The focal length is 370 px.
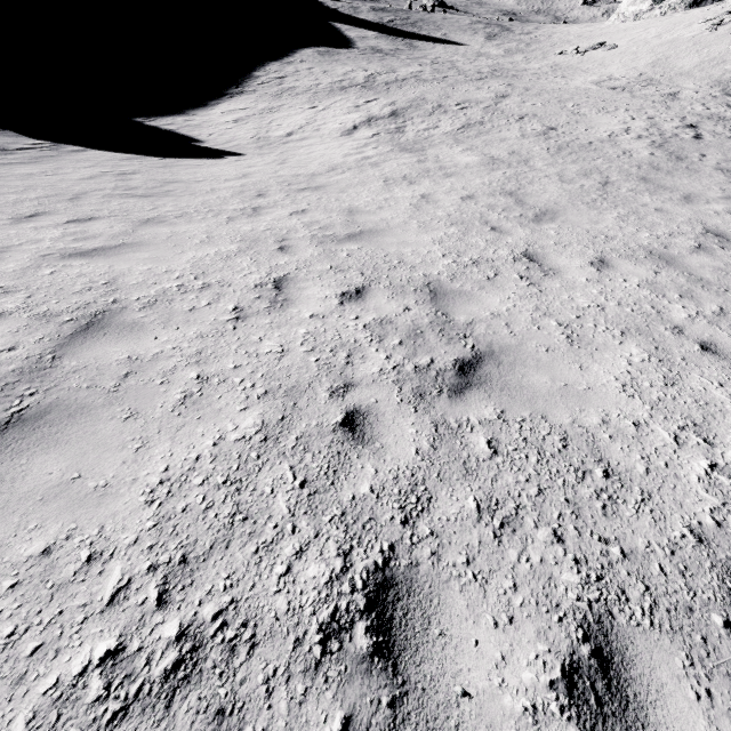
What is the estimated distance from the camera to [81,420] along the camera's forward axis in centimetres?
286

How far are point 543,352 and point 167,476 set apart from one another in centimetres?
376

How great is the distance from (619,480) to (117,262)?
6576mm

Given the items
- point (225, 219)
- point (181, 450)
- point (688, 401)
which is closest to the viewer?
point (181, 450)

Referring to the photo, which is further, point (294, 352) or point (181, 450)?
point (294, 352)

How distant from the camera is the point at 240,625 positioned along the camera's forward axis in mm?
1846

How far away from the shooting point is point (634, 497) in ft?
8.59

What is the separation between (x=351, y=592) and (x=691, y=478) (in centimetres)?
270

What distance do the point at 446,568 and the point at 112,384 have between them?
309 cm

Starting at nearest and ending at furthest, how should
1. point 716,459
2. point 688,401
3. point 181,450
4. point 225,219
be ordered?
point 181,450
point 716,459
point 688,401
point 225,219

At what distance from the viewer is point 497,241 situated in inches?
263

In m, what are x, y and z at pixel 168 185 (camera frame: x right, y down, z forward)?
(-5.37, -4.91, 9.97)

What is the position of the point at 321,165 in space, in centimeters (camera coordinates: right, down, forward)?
(-153, -698, 1273)

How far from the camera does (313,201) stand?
29.2 ft

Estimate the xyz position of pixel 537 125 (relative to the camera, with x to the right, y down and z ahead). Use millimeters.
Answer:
(7598, -10628, 16156)

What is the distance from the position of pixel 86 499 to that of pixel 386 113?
22.8 m

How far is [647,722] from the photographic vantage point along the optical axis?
5.44 feet

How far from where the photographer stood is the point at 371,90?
24172mm

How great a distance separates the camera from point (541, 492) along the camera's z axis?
259 centimetres

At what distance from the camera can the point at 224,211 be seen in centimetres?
805

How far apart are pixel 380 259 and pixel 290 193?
505cm

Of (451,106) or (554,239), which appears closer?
(554,239)

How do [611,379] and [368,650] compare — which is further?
[611,379]
